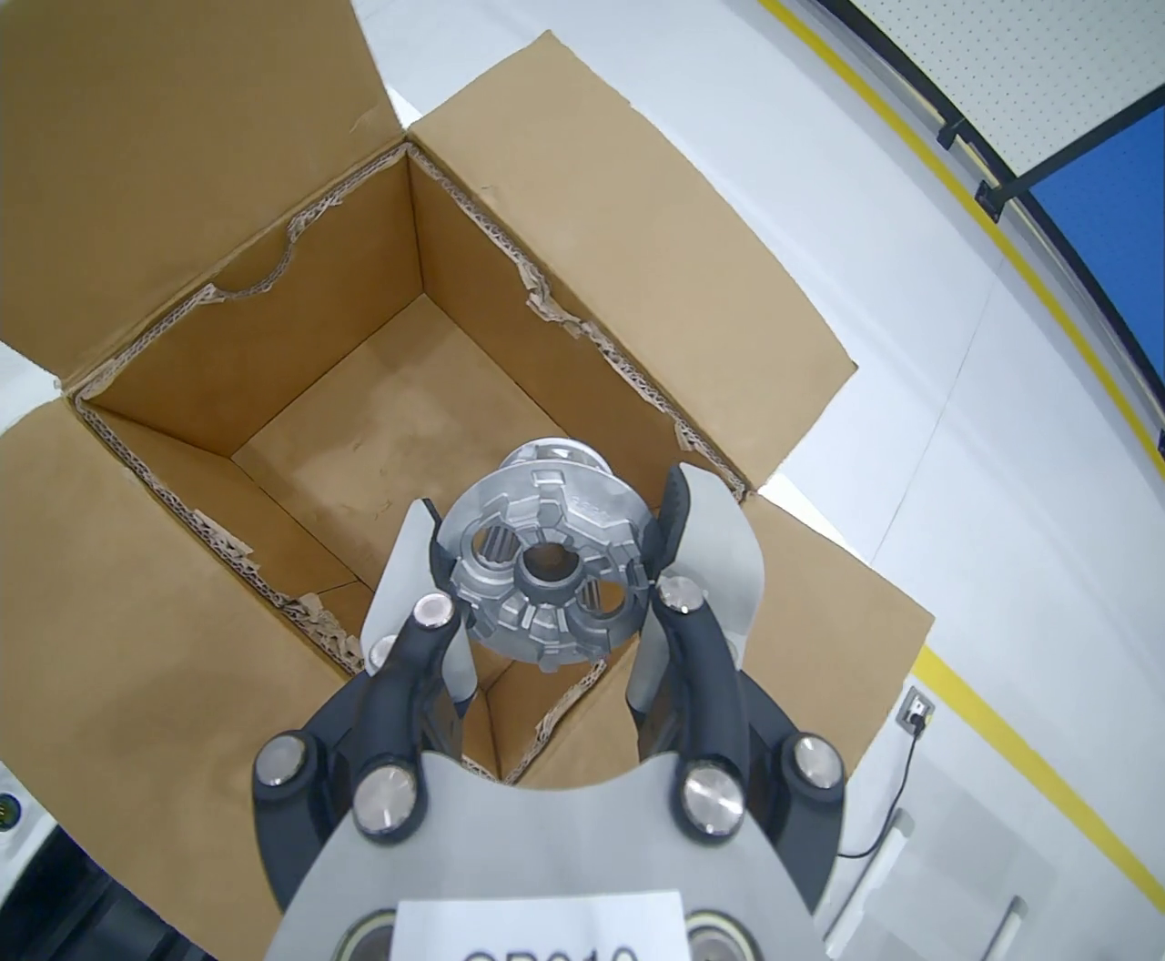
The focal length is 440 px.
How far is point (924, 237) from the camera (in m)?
1.421
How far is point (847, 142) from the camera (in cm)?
140.5
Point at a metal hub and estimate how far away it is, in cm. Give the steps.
Location: (548, 539)
Edges: (482, 478), (620, 644)
Size in the image = sqrt((620 - 482)**2 + (644 - 478)**2) = 216 px
Physical size ~ 5.5 cm
Depth = focal length * physical size / size in the image = 440 * 5.5 / 216 = 11.2 cm
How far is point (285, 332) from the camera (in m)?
0.301
